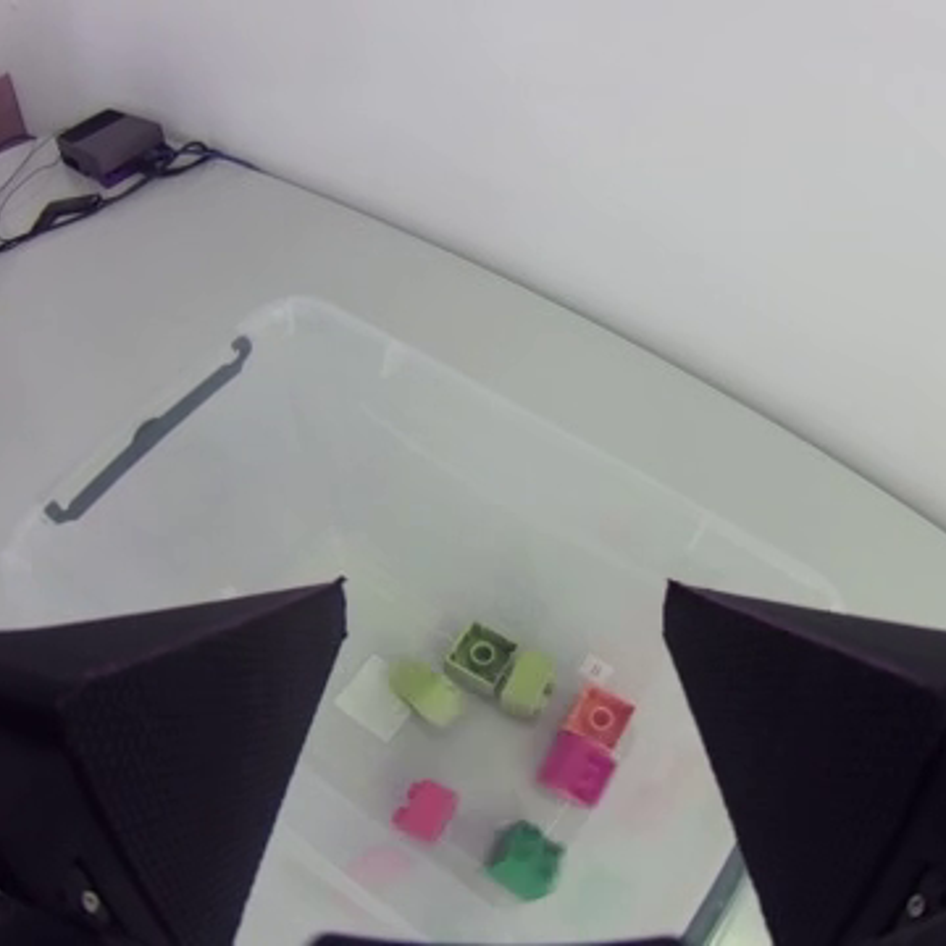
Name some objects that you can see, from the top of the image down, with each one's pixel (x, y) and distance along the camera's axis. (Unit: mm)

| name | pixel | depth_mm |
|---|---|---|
| clear plastic bin | [337, 448] | 313 |
| green toy block | [479, 658] | 327 |
| green toy block | [526, 689] | 300 |
| green toy block | [432, 695] | 308 |
| red toy block | [597, 716] | 308 |
| pink toy block | [576, 768] | 292 |
| pink toy block | [429, 808] | 252 |
| green toy block | [526, 863] | 241 |

